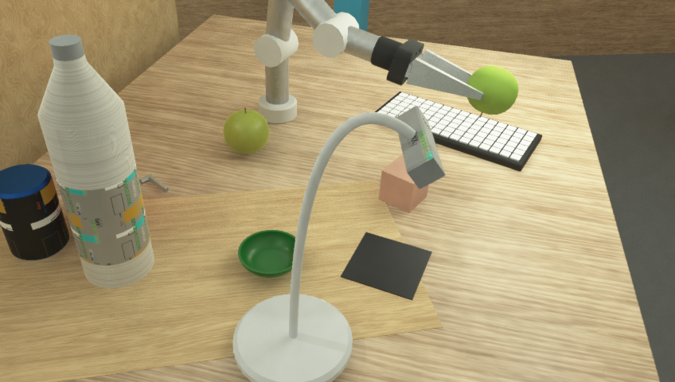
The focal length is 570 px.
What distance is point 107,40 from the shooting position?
1.27 m

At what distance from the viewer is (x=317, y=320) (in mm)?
675

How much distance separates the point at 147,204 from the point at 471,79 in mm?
532

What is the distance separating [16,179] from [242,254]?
0.977 ft

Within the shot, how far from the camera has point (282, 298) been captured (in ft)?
2.30

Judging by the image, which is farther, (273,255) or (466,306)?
(273,255)

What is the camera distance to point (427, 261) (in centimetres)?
78.9

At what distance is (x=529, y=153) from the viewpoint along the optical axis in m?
1.01

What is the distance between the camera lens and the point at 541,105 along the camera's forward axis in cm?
119.6

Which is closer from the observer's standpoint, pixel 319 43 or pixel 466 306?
pixel 466 306

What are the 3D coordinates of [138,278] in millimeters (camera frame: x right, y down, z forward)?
(-257, 114, 734)

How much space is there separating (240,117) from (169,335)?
1.339ft

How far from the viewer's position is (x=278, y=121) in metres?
1.07

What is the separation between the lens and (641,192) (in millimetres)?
2250

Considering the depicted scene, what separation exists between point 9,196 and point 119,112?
7.89 inches

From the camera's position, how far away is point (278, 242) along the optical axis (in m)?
0.79

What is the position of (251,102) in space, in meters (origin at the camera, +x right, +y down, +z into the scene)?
(-0.174, -0.179, 1.145)

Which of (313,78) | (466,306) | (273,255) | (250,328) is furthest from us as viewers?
(313,78)

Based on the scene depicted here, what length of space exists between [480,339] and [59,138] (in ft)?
1.73

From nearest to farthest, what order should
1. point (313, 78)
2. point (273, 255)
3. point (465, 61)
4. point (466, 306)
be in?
point (466, 306), point (273, 255), point (313, 78), point (465, 61)

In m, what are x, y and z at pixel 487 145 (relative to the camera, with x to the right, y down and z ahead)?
(0.270, -0.082, 1.022)

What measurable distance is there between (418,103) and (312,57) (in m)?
0.33

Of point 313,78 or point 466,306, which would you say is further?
point 313,78
